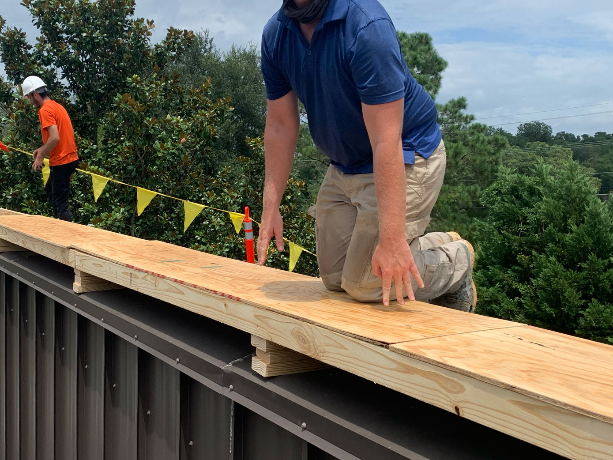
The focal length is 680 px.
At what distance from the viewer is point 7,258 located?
201 inches

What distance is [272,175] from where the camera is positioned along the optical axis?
320cm

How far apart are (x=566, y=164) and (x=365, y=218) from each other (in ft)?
23.9

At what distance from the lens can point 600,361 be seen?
1.68 metres

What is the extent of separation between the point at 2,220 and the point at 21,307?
2.96ft

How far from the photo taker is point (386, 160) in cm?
235

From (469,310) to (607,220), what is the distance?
581cm

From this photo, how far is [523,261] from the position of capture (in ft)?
29.7

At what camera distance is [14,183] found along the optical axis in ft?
39.8

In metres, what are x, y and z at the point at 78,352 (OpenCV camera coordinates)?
(-1.34, 0.72, 3.90)

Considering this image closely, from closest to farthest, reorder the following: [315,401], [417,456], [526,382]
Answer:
[526,382] → [417,456] → [315,401]

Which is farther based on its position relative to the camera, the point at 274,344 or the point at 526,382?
the point at 274,344

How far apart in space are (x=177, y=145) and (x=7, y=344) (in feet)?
23.4

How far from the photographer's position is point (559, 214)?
8849mm

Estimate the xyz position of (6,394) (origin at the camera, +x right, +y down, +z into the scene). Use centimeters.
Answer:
(-240, 131, 528)

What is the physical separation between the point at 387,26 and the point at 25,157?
10.9 meters

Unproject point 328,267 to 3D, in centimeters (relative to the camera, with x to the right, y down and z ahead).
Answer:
(9, 16, 288)

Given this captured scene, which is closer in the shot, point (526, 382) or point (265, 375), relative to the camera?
point (526, 382)

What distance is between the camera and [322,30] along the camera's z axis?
2522 mm

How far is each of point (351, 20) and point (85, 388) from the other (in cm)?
262

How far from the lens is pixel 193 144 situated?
12389 millimetres

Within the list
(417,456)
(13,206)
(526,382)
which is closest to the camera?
(526,382)

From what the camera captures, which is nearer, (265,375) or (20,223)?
(265,375)
